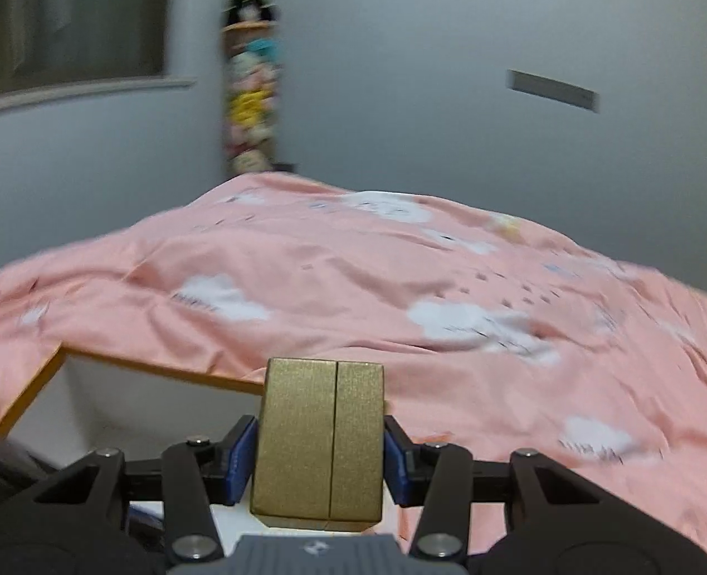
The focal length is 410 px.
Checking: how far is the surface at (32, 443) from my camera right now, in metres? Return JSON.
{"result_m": 0.264}
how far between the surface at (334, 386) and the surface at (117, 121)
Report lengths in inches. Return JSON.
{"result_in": 70.9}
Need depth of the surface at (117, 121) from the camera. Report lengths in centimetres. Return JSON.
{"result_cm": 145.6}
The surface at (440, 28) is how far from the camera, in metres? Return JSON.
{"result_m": 1.703}
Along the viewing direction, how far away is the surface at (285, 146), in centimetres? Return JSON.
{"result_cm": 221.1}
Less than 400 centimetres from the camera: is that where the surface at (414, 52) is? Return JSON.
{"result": true}
